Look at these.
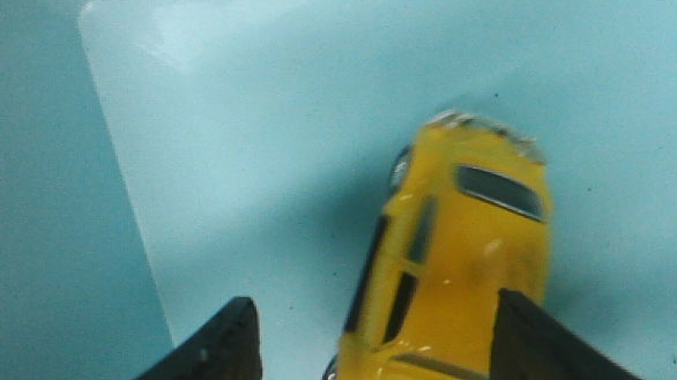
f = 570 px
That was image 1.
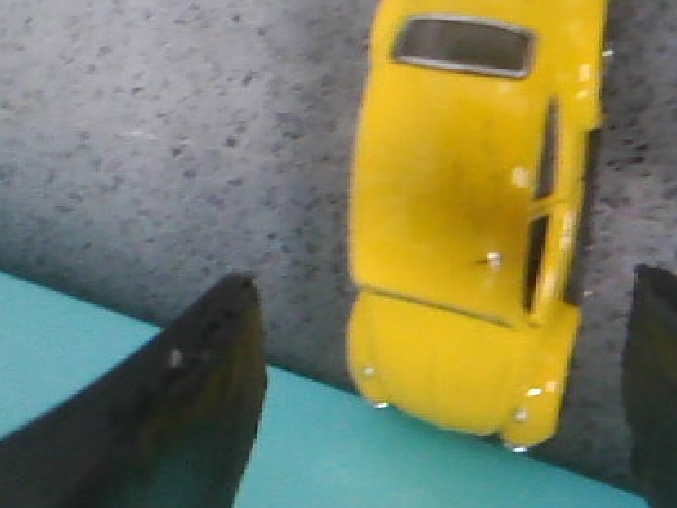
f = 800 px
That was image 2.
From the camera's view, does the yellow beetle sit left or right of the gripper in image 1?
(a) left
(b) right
(b) right
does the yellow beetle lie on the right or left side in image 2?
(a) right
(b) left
(a) right
